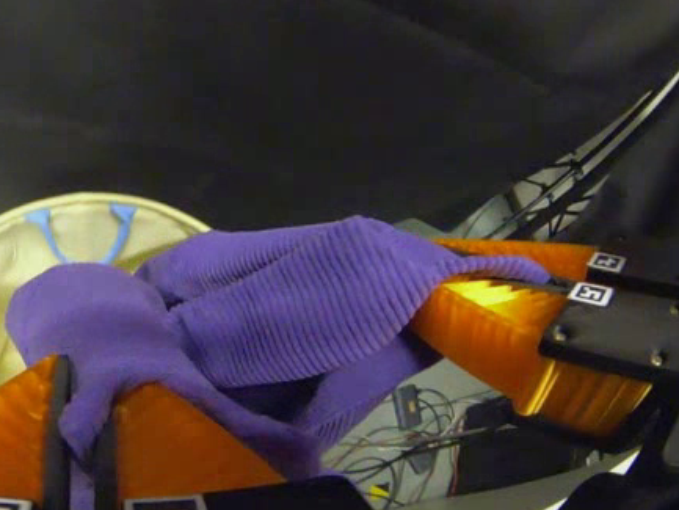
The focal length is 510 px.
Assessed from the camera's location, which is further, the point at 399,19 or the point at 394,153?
the point at 394,153

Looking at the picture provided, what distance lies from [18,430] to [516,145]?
32.62 inches

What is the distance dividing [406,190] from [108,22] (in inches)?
22.65

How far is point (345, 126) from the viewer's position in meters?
0.698

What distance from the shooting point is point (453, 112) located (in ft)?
2.392

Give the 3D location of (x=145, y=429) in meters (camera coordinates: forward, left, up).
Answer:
(0.112, 0.042, -0.050)

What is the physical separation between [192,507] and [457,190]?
838 millimetres

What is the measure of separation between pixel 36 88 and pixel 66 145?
0.115m

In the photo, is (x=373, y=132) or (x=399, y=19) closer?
(x=399, y=19)

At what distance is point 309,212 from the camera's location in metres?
0.861

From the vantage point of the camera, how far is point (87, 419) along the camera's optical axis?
10.7 centimetres

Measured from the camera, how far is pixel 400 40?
590 millimetres

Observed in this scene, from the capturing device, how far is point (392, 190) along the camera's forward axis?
0.861 meters

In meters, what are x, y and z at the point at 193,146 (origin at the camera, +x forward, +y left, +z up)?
(0.649, 0.198, 0.168)

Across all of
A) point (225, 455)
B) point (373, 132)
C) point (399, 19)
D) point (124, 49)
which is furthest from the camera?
point (373, 132)

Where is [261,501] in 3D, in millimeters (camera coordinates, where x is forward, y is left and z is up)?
(84, 8, -52)

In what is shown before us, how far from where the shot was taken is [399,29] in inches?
22.65

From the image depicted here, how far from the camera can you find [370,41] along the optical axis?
22.77 inches

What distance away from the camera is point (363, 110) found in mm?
678

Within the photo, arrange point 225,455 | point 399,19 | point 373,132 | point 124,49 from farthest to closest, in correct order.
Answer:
1. point 373,132
2. point 399,19
3. point 124,49
4. point 225,455

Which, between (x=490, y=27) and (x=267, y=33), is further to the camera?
(x=490, y=27)

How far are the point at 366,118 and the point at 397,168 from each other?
14.3 centimetres

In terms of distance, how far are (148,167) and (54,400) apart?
2.020 feet
